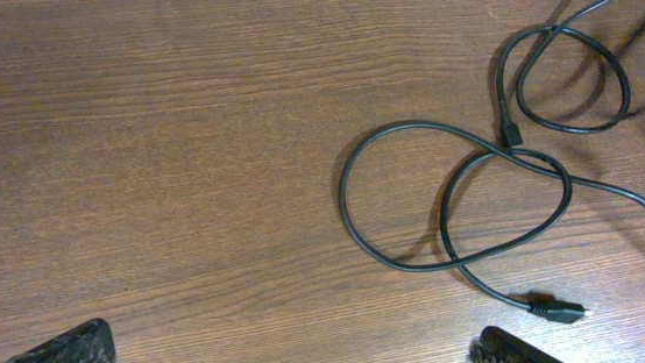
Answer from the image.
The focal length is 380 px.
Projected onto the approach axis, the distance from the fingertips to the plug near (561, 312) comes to 17.9 centimetres.
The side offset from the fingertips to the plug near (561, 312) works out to 22.2 centimetres right.
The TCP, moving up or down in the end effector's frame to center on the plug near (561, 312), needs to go 14.7 centimetres down.
